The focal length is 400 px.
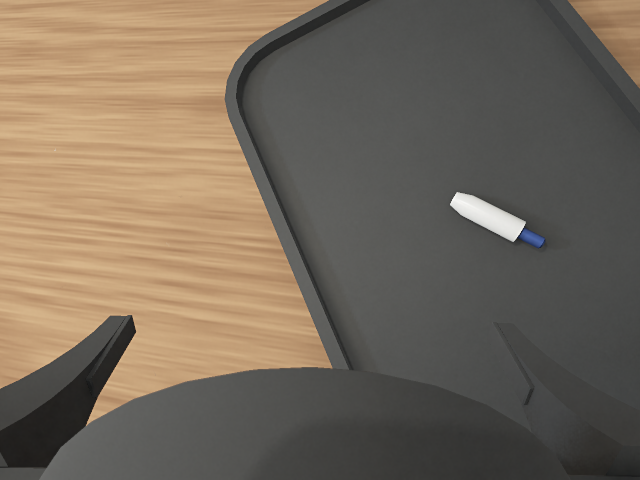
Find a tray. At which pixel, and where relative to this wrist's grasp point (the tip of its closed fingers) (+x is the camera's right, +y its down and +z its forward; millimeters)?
(424,131), offset (56, -80, 94)

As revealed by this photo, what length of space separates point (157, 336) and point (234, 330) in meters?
0.044

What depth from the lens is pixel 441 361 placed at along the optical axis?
180 millimetres

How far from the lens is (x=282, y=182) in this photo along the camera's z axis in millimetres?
216

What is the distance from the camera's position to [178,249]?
22.2 centimetres

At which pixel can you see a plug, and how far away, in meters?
(495,219), 0.179 meters

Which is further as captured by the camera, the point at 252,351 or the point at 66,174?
the point at 66,174

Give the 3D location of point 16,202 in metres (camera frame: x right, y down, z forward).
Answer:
(-0.192, -0.024, 0.253)

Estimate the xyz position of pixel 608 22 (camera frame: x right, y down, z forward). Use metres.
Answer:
(0.146, -0.110, 0.203)

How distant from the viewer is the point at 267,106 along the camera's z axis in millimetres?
228

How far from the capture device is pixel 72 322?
0.739 feet

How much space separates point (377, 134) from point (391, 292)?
3.28 inches

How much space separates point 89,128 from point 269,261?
0.152m

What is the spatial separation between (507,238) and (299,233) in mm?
99

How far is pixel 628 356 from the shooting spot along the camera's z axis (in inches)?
6.54

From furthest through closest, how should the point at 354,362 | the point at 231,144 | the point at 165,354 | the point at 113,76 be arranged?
1. the point at 113,76
2. the point at 231,144
3. the point at 165,354
4. the point at 354,362

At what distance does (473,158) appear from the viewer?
198mm

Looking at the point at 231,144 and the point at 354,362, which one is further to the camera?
the point at 231,144

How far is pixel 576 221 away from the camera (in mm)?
182
